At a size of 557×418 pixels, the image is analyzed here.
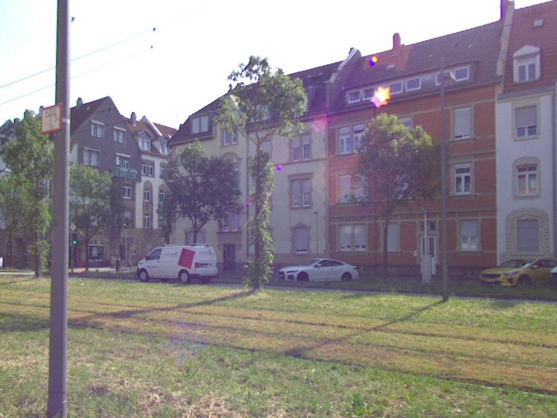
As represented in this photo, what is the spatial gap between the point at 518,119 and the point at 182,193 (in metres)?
20.9

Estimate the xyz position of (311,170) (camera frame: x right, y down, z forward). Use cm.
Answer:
(241, -285, 3881)

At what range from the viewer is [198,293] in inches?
629

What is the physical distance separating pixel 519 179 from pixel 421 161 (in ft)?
34.6

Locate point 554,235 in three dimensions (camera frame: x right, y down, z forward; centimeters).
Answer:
(1558, 155, 3072)

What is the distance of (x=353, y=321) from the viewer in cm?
1037

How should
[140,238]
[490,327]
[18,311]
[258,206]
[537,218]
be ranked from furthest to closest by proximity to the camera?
[140,238] → [537,218] → [258,206] → [18,311] → [490,327]

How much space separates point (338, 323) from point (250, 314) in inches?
87.7

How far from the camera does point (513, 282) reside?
21.6 m

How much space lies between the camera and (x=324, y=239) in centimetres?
3790

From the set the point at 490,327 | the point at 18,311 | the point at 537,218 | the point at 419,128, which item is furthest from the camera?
the point at 537,218

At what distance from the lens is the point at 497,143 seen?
32.6 m

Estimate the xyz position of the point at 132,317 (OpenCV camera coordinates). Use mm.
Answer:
(-3303, 2390, 10675)

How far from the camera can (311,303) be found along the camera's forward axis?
13358mm

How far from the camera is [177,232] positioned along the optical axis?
149 ft

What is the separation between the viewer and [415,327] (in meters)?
9.45

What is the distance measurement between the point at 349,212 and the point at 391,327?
90.5 feet

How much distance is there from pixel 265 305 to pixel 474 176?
23.9 metres

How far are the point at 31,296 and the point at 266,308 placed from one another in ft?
27.9

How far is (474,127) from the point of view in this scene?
33320 millimetres

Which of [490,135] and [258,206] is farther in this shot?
[490,135]

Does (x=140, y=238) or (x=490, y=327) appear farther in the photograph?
(x=140, y=238)

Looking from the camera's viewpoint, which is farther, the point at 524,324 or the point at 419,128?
the point at 419,128
